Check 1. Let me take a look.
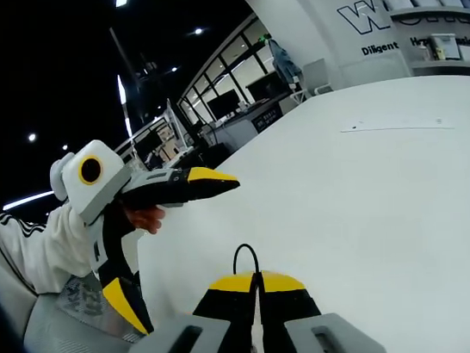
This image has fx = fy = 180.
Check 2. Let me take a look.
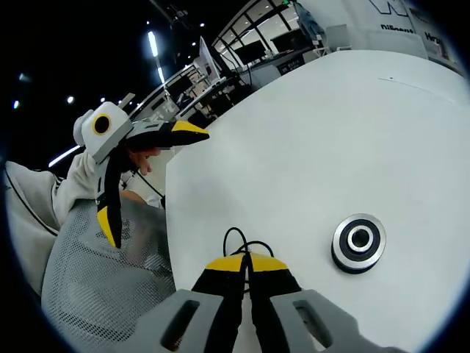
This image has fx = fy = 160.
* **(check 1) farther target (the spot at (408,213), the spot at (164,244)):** spot at (164,244)
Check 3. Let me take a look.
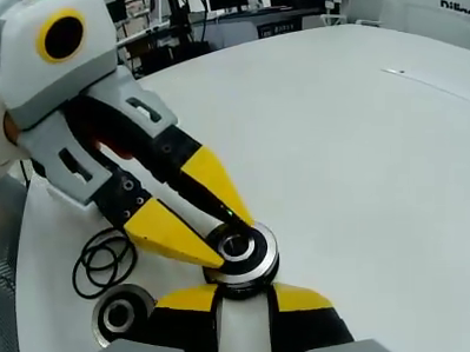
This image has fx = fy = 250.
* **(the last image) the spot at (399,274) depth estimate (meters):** 0.11
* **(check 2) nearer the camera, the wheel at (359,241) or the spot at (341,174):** wheel at (359,241)
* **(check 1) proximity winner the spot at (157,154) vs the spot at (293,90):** spot at (293,90)
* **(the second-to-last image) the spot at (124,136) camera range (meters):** 0.17
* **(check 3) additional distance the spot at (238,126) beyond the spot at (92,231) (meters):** 0.08
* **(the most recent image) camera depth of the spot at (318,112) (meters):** 0.26
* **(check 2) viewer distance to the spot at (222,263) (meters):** 0.08
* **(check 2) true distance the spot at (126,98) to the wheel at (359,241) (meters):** 5.70
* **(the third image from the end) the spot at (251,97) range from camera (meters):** 4.01
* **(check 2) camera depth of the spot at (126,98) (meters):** 3.40
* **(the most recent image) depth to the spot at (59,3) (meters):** 0.07
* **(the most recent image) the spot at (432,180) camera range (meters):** 0.15
